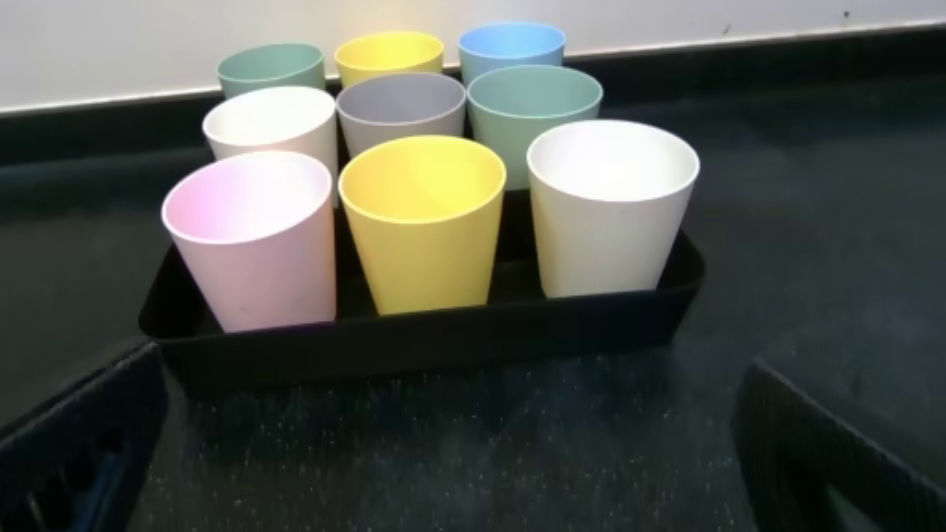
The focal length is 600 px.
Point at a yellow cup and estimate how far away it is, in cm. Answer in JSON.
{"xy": [424, 181], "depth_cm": 29.7}
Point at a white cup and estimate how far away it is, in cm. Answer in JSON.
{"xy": [612, 169], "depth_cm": 29.7}
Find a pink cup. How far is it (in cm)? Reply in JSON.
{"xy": [248, 207], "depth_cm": 28.6}
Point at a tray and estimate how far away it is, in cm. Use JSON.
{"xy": [527, 327], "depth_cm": 27.1}
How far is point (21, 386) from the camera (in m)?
0.292
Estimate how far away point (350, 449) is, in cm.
25.4
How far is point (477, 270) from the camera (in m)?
0.265
